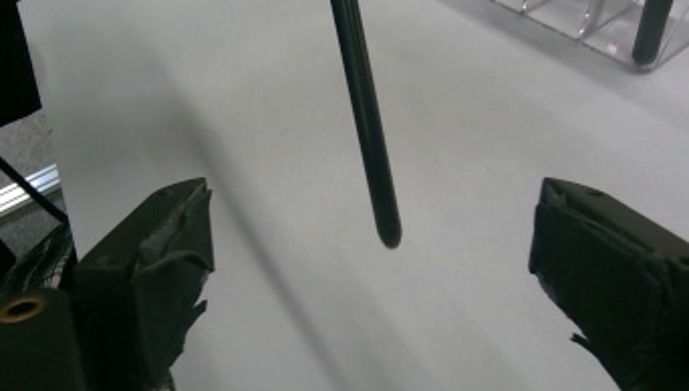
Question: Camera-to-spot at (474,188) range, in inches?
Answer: 8.4 inches

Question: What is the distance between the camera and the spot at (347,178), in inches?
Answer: 8.9 inches

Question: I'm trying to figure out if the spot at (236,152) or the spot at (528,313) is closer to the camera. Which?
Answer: The spot at (528,313)

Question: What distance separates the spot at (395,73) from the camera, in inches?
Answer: 10.5 inches

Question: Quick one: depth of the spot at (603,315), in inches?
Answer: 3.0 inches

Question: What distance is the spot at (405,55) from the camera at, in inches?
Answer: 10.9 inches

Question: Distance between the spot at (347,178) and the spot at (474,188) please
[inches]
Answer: 2.5 inches

